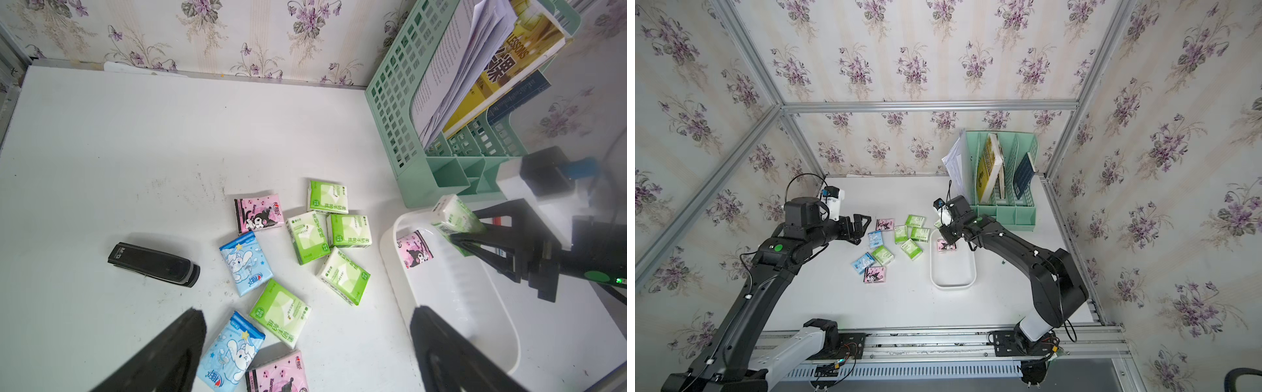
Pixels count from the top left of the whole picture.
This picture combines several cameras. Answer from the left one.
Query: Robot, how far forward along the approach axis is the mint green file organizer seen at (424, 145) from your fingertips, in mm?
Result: 359 mm
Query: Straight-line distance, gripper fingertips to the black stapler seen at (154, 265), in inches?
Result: 10.8 in
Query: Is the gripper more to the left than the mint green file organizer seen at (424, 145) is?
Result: Yes
